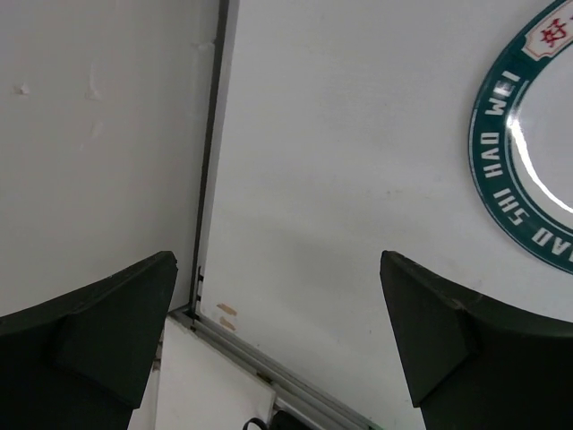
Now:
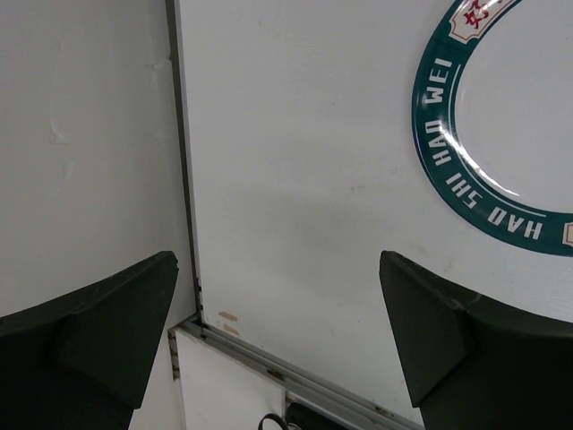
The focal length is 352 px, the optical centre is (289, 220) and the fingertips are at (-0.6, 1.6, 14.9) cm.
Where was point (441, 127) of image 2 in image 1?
[497, 139]
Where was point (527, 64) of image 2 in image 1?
out of view
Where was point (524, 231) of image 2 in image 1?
[568, 255]
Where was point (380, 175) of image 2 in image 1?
[422, 181]
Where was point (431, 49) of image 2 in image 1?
[502, 61]
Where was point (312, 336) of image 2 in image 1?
[314, 341]
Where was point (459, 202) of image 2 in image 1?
[505, 218]
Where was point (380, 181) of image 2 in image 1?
[421, 188]
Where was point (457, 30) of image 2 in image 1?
[532, 45]
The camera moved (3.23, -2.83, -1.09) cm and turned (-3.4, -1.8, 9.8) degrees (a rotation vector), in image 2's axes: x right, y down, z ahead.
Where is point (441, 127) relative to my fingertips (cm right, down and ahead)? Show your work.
Same point in image 1: (497, 139)
Lens distortion: small
With the camera's turn undone = (497, 139) rotated by (3.4, 1.8, -9.8) degrees = (497, 78)
Parallax in x = 497 - 441 = 56 px
Pixels from centre = 497 - 289 = 208 px
Depth = (focal length * move right - pixels from centre * move ahead) / parallax = (352 * 3.23 - 208 * (-1.09)) / 56 = (1136.96 - (-226.72)) / 56 = 1363.68 / 56 = 24.4 cm
Right of the camera = (x - centre x) * depth / focal length = (441 - 289) * 24.4 / 352 = 10.5 cm
Down from the camera = (y - centre y) * depth / focal length = (127 - 220) * 24.4 / 352 = -6.4 cm
From the fingertips = (right, down, depth) - fingertips = (10.5, -6.4, 24.4) - (-0.6, 1.6, 14.9) = (11.1, -8.0, 9.5) cm
Between the fingers? no
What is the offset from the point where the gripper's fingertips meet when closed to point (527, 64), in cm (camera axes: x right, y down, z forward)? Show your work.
Same point in image 1: out of view, so can't triangulate
Estimated depth: about 20.5 cm
Right of the camera: about 14.1 cm
Down from the camera: about -9.2 cm
From the fingertips = (right, down, depth) - fingertips = (14.1, -9.2, 20.5) - (-0.6, 1.6, 14.9) = (14.7, -10.8, 5.6) cm
Between the fingers? no
